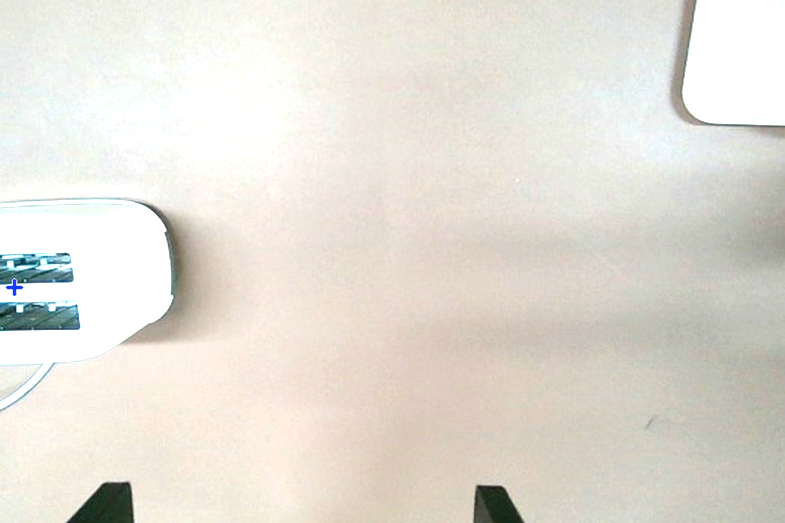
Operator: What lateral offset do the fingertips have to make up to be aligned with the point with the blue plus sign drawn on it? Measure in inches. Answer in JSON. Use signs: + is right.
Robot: {"right_in": -11}
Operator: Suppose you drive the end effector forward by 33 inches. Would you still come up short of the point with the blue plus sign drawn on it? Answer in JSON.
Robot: {"value": false}
